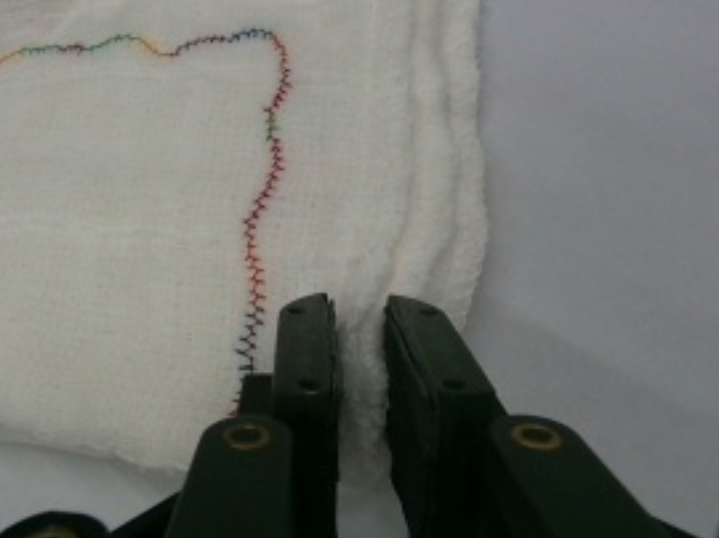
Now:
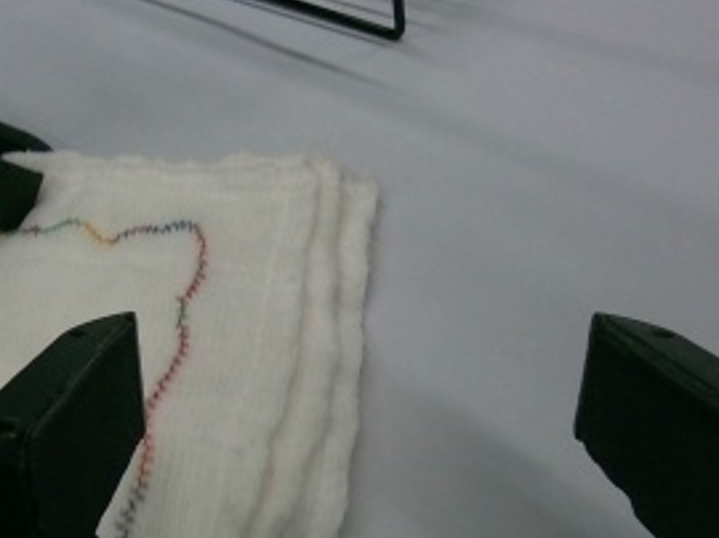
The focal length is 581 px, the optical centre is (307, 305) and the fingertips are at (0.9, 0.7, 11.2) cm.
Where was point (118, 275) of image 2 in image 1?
[188, 87]
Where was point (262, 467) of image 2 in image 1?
[385, 273]
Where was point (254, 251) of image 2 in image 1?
[345, 56]
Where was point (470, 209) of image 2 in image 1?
[590, 4]
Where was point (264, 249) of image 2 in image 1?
[357, 52]
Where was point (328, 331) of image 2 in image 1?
[444, 135]
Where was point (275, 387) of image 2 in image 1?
[391, 195]
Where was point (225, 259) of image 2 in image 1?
[311, 66]
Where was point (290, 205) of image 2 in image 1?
[381, 5]
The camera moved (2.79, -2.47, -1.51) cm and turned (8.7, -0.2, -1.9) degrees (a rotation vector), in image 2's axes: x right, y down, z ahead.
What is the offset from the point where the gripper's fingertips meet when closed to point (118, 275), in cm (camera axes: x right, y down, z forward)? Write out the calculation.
Match in image 1: (188, 87)
Lens distortion: small
Corrected for the turn = (188, 87) rotated by (-8.7, 0.2, 1.9) degrees = (201, 179)
Disparity in y = 179 - 275 = -96 px
Pixels from centre = 179 - 305 = -126 px
Depth = (focal length · move down - pixels from centre · move ahead) / disparity = (581 · (-2.47) - (-126) · (-1.51)) / (-96) = (-1435.07 - 190.26) / (-96) = -1625.33 / (-96) = 16.9 cm
Right of the camera = (x - centre x) · depth / focal length = (118 - 307) · 16.9 / 581 = -5.5 cm
Down from the camera = (y - centre y) · depth / focal length = (275 - 305) · 16.9 / 581 = -0.9 cm
Offset = (right, down, depth) - fingertips = (-5.5, -0.9, 16.9) - (0.9, 0.7, 11.2) = (-6.4, -1.6, 5.7) cm
Between the fingers? no
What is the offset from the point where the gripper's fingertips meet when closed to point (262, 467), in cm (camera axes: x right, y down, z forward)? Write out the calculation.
Match in image 1: (385, 273)
Lens distortion: small
Corrected for the turn = (385, 273) rotated by (-8.7, 0.2, 1.9) degrees = (387, 364)
Disparity in x = 387 - 262 = 125 px
Pixels from centre = 387 - 307 = 80 px
Depth = (focal length · move right - pixels from centre · move ahead) / disparity = (581 · 2.79 - 80 · (-1.51)) / 125 = (1620.99 - (-120.8)) / 125 = 1741.79 / 125 = 13.9 cm
Right of the camera = (x - centre x) · depth / focal length = (262 - 307) · 13.9 / 581 = -1.1 cm
Down from the camera = (y - centre y) · depth / focal length = (467 - 305) · 13.9 / 581 = 3.9 cm
Offset = (right, down, depth) - fingertips = (-1.1, 3.9, 13.9) - (0.9, 0.7, 11.2) = (-2.0, 3.2, 2.7) cm
Between the fingers? no
